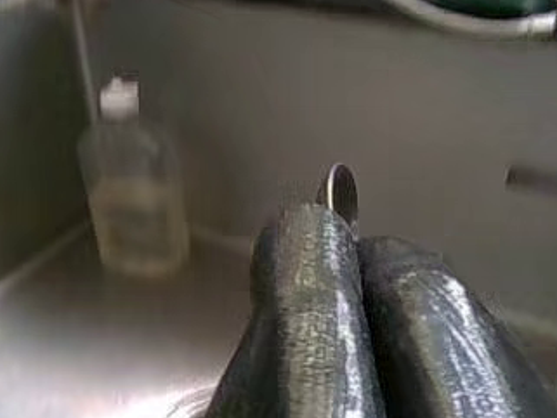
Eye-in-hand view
Please give distance of the spot at pixel [193, 306] from the spot at pixel [334, 302].
a. 0.52 m b. 0.35 m c. 1.14 m d. 0.77 m
Answer: a
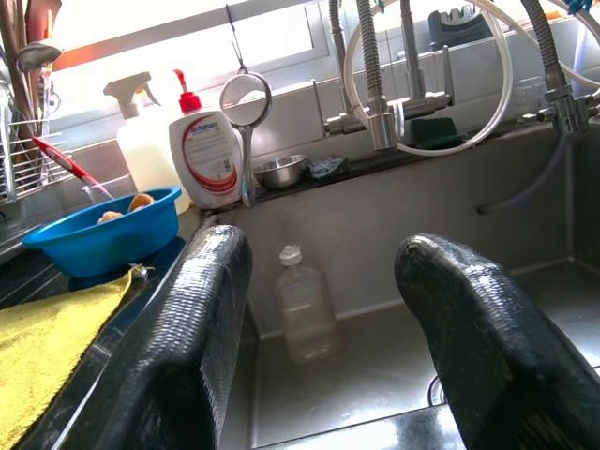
Please give distance of the spot at pixel [57, 134] from the spot at pixel [358, 42].
a. 0.94 m b. 4.14 m c. 0.45 m d. 1.98 m
Answer: c
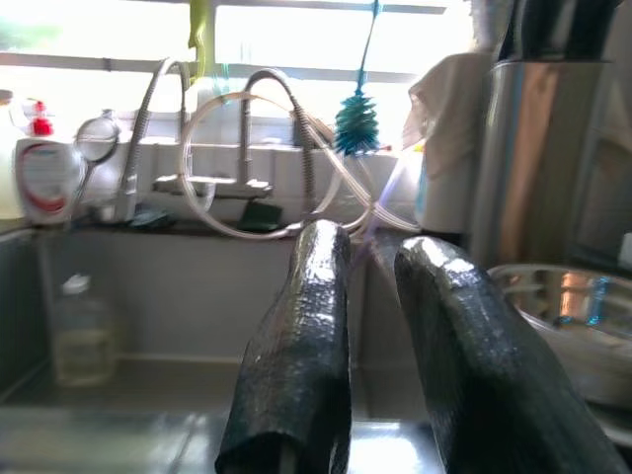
Please give distance of the spot at pixel [341, 122] from the spot at pixel [46, 367].
a. 0.37 m b. 0.59 m c. 0.96 m
Answer: b
